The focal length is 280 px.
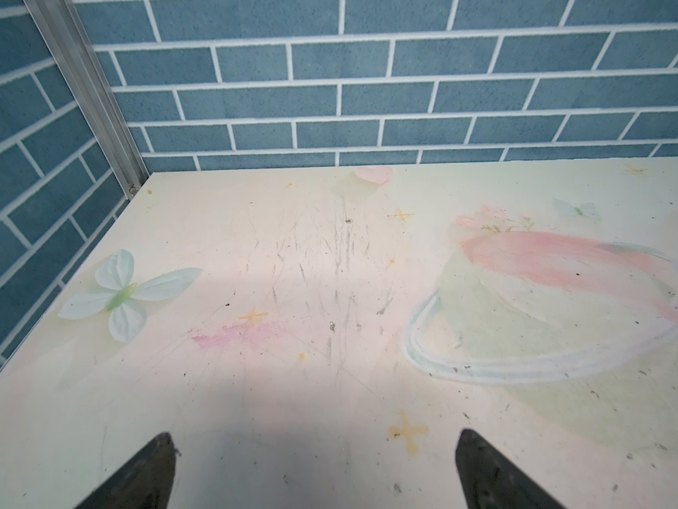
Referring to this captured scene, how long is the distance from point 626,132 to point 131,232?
67.1cm

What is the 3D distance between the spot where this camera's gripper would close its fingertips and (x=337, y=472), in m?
0.089

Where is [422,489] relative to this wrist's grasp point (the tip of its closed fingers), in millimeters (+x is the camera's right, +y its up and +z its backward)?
(56, -63, -64)

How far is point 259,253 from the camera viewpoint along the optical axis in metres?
0.286

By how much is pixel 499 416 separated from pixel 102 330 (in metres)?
0.303

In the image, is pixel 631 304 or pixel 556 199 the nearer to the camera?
pixel 631 304

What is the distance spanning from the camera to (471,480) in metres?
0.081

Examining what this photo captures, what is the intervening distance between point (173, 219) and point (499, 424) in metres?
0.360

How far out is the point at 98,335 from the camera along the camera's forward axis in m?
0.212

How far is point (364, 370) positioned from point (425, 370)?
0.043 metres

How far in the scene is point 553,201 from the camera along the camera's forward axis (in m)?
0.366

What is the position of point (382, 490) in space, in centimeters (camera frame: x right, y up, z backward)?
(2.4, -12.2, -15.1)

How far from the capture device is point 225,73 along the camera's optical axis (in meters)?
0.370

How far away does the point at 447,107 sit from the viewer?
16.46 inches

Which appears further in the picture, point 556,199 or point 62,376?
point 556,199

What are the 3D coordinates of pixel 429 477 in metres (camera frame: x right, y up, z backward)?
(0.051, -0.117, -0.157)

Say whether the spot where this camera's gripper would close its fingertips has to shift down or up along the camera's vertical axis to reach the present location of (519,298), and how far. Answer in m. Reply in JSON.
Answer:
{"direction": "up", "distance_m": 0.022}

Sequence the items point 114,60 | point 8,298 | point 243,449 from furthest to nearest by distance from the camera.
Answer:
point 114,60 → point 8,298 → point 243,449

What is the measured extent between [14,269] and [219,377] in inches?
9.94

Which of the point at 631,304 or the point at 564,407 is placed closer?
the point at 564,407

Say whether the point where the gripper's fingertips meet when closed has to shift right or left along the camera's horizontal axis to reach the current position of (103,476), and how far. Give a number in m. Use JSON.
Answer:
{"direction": "left", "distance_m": 0.128}

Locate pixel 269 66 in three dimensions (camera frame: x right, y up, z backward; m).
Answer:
(-0.091, 0.219, -0.370)

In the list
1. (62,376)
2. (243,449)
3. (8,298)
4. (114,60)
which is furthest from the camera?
(114,60)

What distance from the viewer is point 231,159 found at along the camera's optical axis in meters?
0.436

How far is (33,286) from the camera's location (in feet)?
0.873

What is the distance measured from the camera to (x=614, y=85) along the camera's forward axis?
0.421 m

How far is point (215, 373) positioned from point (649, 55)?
587mm
